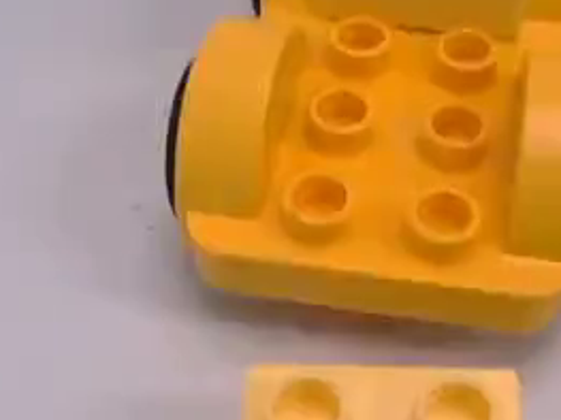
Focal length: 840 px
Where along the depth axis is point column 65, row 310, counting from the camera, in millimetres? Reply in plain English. It's about 127mm away.
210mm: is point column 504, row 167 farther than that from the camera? no
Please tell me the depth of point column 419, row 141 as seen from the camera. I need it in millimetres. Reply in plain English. 115mm, roughly.
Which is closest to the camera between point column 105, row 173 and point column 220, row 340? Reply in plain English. Point column 220, row 340 is the nearer one.
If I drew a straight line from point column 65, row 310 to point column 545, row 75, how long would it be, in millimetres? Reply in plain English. Best guess: 77mm.
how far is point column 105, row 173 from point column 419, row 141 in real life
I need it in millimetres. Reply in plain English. Around 56mm, point to point.
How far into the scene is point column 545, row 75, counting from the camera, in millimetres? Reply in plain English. Its depth is about 108mm.
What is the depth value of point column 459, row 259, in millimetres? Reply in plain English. Somewhere near 103mm.
